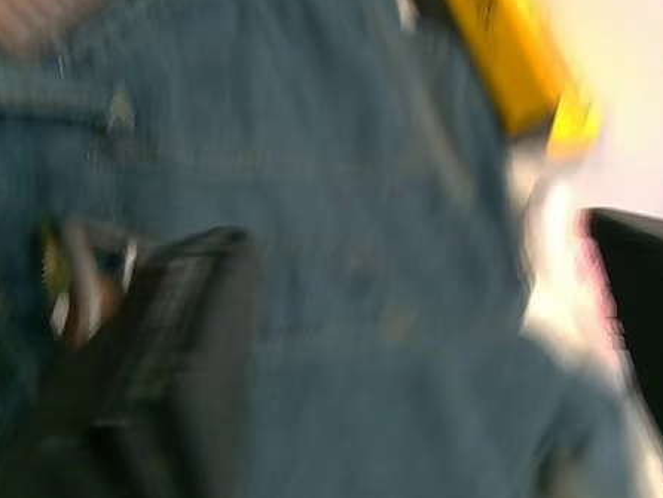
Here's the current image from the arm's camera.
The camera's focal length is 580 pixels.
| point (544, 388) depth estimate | 39 centimetres. |
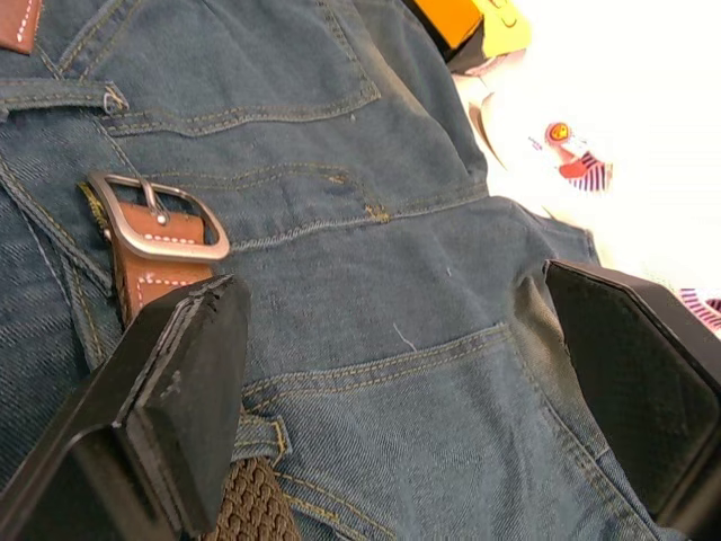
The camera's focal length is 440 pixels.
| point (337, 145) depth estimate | 28 centimetres. |
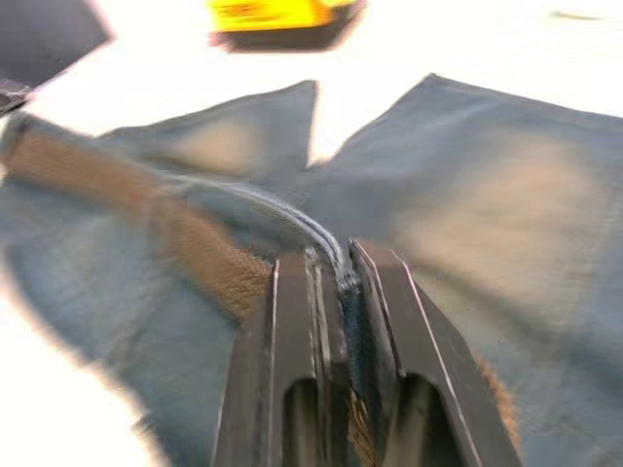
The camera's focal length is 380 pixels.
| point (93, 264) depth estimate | 25 centimetres. |
